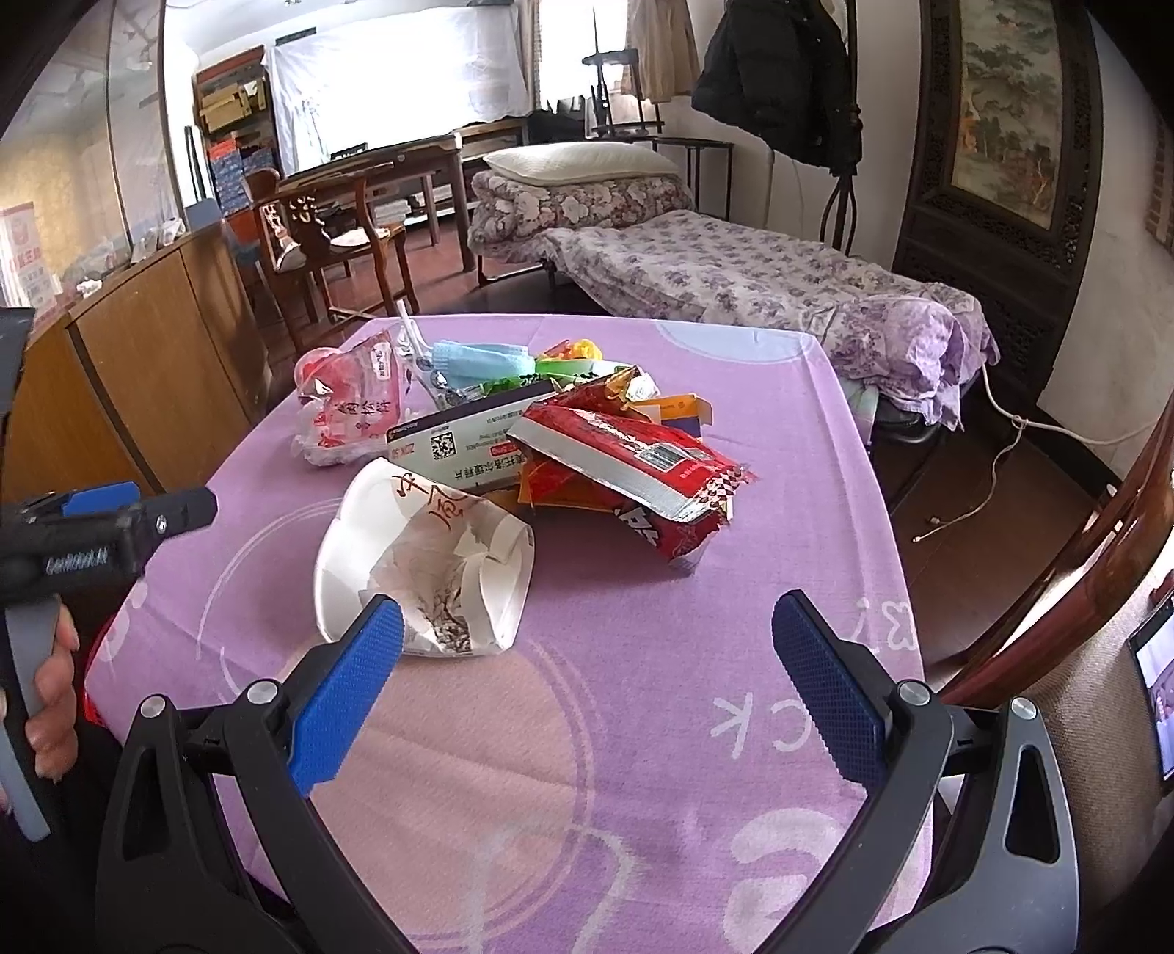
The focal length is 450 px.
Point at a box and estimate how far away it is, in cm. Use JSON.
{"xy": [462, 448], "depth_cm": 22.9}
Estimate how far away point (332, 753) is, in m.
0.06
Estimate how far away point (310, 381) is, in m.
0.22
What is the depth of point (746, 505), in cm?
23.6
